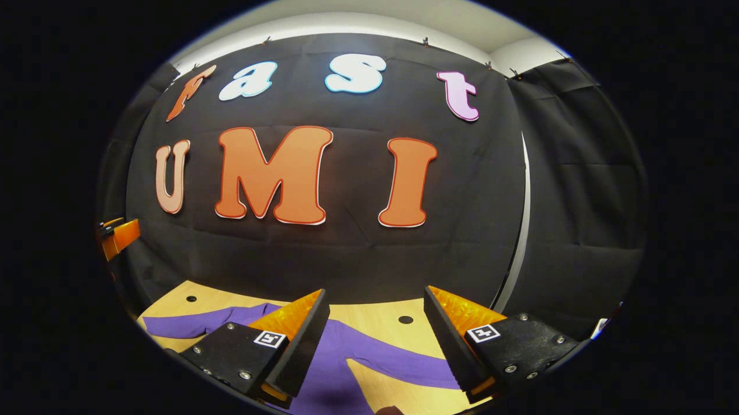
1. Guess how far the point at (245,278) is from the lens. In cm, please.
52.6 cm
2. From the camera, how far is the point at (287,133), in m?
0.431 m
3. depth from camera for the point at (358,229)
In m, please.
0.541 m
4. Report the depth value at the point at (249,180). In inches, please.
16.9 in
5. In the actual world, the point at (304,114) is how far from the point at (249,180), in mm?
250 mm
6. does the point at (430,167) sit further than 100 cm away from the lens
nope
